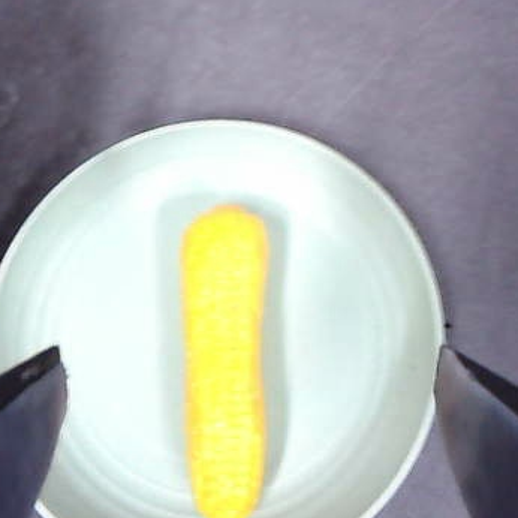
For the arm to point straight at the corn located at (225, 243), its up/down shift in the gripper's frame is 3.7 cm down.
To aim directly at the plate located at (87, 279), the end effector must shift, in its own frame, down.
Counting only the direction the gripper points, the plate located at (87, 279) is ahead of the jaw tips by 17.8 cm.
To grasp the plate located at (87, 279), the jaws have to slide left.
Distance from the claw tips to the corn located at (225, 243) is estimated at 16.0 cm.
